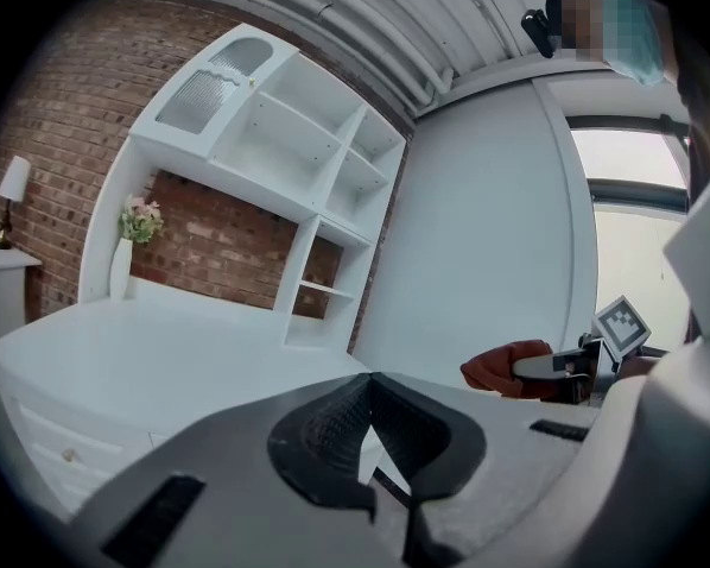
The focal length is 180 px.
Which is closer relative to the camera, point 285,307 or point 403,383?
point 403,383

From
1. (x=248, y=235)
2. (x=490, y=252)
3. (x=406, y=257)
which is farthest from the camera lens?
(x=406, y=257)

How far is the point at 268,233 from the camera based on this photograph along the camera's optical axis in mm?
819

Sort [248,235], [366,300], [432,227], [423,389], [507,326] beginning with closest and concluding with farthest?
[423,389] < [507,326] < [248,235] < [432,227] < [366,300]

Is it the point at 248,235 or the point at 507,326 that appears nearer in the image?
the point at 507,326

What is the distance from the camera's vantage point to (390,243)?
3.993 feet

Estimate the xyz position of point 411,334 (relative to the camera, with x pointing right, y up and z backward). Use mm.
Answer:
(300, -272, -912)

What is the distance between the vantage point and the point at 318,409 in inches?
2.52

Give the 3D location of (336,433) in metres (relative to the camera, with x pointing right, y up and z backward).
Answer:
(-0.009, -0.069, -0.069)

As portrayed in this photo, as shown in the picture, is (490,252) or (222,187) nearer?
(222,187)

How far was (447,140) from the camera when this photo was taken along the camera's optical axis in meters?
1.037

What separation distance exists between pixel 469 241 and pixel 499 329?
1.465 feet

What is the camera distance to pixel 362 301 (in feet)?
3.974

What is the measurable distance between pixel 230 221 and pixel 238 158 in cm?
28.2

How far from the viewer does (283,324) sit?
2.032 feet

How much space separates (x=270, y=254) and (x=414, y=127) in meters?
1.743

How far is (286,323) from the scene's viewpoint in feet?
2.026

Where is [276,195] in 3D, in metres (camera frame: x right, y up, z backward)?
(-0.275, 0.305, -0.563)

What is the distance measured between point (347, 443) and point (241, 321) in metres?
0.819

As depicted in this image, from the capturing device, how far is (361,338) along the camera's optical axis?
1.184 m

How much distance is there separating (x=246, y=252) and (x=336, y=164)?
55.7cm

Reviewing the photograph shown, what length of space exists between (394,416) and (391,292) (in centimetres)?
103.9

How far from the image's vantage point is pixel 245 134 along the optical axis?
23.89 inches
